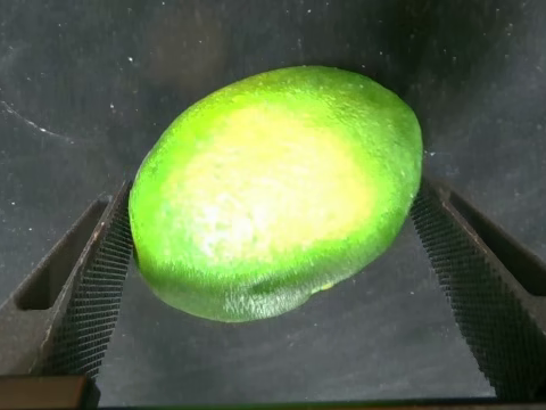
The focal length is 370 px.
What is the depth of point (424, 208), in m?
0.11
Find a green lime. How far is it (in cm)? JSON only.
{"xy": [276, 182], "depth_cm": 7.1}
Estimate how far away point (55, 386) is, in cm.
6.1
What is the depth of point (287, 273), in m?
0.07
